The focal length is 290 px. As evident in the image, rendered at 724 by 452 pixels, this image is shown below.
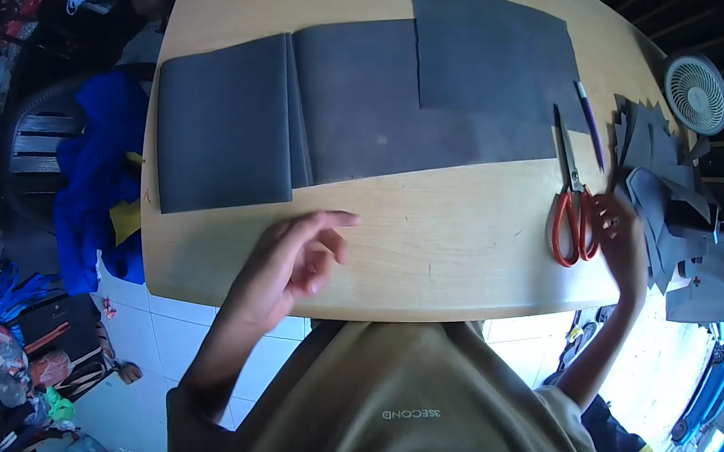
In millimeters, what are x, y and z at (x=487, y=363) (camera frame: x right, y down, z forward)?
(148, 157, 282)

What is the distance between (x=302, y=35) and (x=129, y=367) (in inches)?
68.23

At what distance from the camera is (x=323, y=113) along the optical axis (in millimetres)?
294

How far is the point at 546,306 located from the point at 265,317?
0.357 meters

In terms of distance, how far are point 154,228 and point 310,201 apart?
210 millimetres

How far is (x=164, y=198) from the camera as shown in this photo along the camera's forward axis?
0.280 m

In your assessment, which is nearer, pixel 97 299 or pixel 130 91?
pixel 130 91

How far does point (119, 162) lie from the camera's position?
22.58 inches

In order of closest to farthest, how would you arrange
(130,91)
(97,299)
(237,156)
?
(237,156) → (130,91) → (97,299)

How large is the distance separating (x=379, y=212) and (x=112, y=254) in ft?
2.409

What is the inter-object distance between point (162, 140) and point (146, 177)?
6.6 centimetres

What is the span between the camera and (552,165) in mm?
311

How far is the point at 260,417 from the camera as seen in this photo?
0.196 metres

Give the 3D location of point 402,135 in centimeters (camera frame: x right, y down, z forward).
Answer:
(4.6, -9.8, 30.0)

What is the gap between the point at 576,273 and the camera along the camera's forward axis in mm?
318

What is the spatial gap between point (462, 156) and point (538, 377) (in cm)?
152.1

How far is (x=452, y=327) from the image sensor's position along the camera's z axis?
34.7 cm

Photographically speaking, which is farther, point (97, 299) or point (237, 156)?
point (97, 299)

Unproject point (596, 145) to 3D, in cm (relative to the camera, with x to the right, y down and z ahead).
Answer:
(35.0, -11.8, 30.6)

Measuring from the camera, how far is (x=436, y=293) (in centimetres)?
32.1

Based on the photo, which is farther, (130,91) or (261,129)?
(130,91)

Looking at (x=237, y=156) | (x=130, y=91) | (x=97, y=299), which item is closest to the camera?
(x=237, y=156)

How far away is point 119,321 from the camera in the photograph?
3.551 feet
